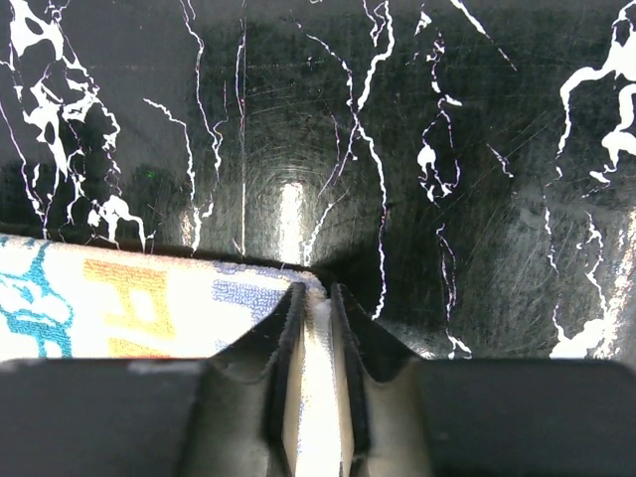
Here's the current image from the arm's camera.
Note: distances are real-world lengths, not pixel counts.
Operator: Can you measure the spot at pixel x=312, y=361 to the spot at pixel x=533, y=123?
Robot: about 11.2 centimeters
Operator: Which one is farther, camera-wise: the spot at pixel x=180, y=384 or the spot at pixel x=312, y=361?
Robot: the spot at pixel x=312, y=361
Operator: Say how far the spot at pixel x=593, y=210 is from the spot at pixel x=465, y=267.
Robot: about 4.3 centimeters
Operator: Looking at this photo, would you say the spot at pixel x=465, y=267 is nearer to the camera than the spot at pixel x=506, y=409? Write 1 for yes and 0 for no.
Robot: 0
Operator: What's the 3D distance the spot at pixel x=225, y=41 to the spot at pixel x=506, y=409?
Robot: about 14.8 centimeters
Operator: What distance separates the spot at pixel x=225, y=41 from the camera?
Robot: about 14.0 centimeters
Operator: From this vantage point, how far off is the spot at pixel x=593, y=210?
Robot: about 12.1 centimeters
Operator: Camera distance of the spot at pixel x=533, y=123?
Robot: about 12.0 centimeters
